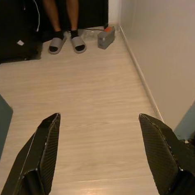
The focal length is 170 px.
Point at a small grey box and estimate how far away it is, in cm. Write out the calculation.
Pixel: (106, 37)
Opposite edges: (106, 27), (106, 48)
Size in the image = 48 − 27 = 21 px
Physical size ≈ 16.6 cm
Distance from the camera = focal length × physical size ÷ size in the image = 170 × 16.6 ÷ 21 = 134.4 cm
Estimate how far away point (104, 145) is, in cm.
87.7
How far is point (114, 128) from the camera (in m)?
0.929
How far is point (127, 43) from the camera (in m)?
1.307
